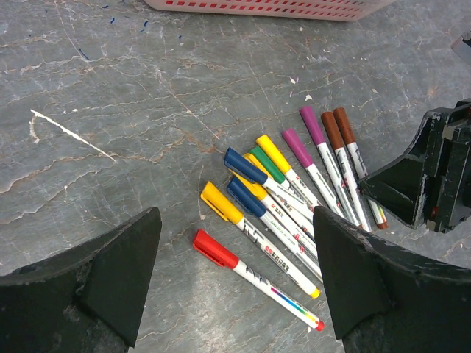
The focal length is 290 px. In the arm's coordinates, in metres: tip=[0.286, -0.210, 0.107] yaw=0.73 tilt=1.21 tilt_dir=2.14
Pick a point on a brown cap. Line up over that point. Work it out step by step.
Brown cap: at (339, 113)
Going straight down, the gripper lands at: (191, 231)
Offset right in the picture ≈ 0.155 m
Offset up in the picture ≈ 0.131 m
Picture right, in the arm's axes = (cos(yaw), sin(yaw)) = (cos(0.73), sin(0.73)) = (0.745, 0.667)
Picture up, in the arm's axes = (-sin(yaw), cos(yaw)) = (-0.667, 0.745)
Move = offset right × picture right + offset up × picture up = 0.155 × (0.745, 0.667) + 0.131 × (-0.667, 0.745) = (0.028, 0.201) m
Target = tip + move = (0.286, -0.210) + (0.028, 0.201) = (0.314, -0.009) m
Distance to move = √(0.028² + 0.201²) = 0.203 m
Lined up already (within 0.02 m)? 0.203 ≥ 0.02, so no
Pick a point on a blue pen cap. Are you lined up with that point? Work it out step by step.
Blue pen cap: at (238, 190)
Going straight down, the gripper lands at: (191, 231)
Offset right in the picture ≈ 0.036 m
Offset up in the picture ≈ 0.034 m
Picture right, in the arm's axes = (cos(yaw), sin(yaw)) = (cos(0.73), sin(0.73)) = (0.745, 0.667)
Picture up, in the arm's axes = (-sin(yaw), cos(yaw)) = (-0.667, 0.745)
Move = offset right × picture right + offset up × picture up = 0.036 × (0.745, 0.667) + 0.034 × (-0.667, 0.745) = (0.004, 0.049) m
Target = tip + move = (0.286, -0.210) + (0.004, 0.049) = (0.290, -0.161) m
Distance to move = √(0.004² + 0.049²) = 0.049 m
Lined up (within 0.02 m)? 0.049 ≥ 0.02, so no
